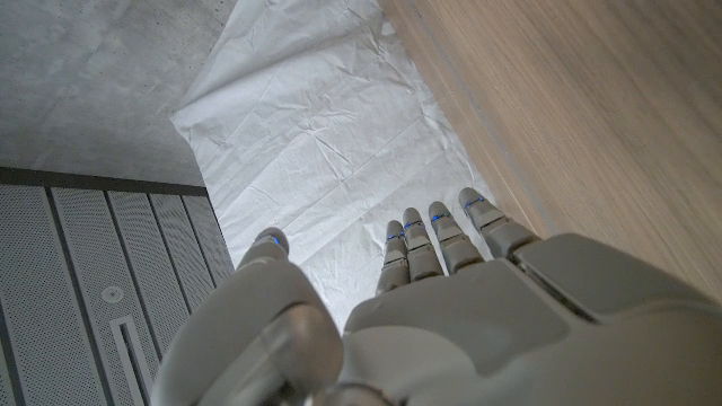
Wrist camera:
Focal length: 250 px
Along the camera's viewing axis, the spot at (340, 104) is 743 mm out.
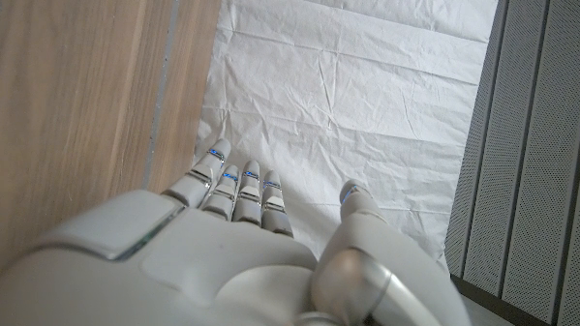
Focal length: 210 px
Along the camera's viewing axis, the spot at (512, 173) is 1201 mm out.
